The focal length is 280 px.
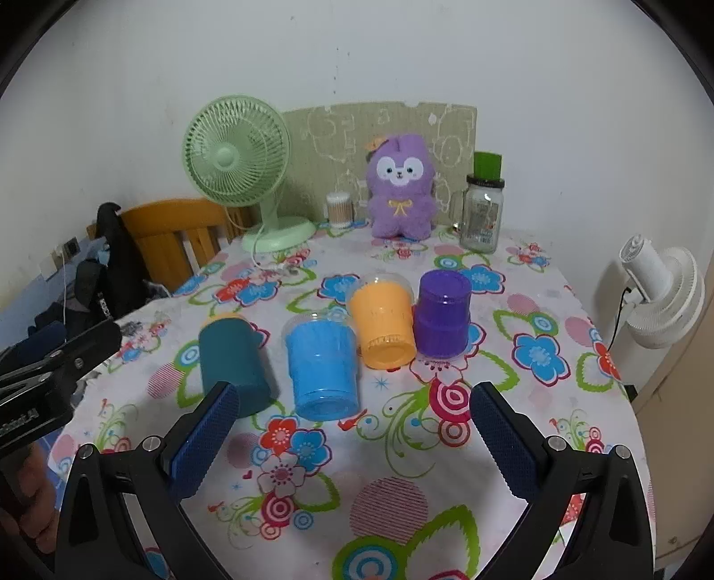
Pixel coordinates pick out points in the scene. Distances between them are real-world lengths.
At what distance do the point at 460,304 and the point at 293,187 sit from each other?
20.95 inches

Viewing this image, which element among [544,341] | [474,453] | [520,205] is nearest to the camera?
[474,453]

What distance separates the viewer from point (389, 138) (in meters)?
0.50

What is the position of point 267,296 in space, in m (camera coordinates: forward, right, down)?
(0.405, -0.133, -0.014)

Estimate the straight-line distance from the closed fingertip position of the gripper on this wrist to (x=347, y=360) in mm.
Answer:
102

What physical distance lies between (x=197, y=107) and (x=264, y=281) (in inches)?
22.24

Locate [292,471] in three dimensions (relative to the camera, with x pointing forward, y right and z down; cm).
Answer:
(19.4, -5.2, 13.8)

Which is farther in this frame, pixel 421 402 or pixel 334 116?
pixel 334 116

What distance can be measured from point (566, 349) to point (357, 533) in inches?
12.14

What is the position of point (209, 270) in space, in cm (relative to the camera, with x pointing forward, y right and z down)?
(50.1, -29.6, -7.1)

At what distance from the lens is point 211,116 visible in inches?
13.73

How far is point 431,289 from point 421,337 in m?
0.05

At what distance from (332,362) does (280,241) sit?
39.4 cm

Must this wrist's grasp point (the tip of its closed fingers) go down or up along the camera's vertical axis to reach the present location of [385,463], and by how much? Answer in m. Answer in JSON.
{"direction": "down", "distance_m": 0.092}

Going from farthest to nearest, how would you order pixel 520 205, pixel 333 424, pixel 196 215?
pixel 196 215, pixel 520 205, pixel 333 424

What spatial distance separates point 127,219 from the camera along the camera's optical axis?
0.71 metres

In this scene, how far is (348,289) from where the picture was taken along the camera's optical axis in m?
0.40

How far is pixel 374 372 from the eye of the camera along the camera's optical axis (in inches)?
10.89

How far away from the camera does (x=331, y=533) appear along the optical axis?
150mm

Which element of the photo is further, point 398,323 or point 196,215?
point 196,215

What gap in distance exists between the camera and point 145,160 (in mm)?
605

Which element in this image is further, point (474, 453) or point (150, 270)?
point (150, 270)

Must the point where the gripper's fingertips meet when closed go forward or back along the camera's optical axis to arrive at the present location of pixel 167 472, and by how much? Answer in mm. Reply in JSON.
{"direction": "back", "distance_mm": 76}

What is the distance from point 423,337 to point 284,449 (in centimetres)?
17.1

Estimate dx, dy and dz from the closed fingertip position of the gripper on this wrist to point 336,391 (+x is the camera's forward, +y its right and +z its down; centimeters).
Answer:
(7.0, -1.5, 2.8)

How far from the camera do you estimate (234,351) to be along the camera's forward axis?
242 mm

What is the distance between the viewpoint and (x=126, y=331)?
48.5 cm
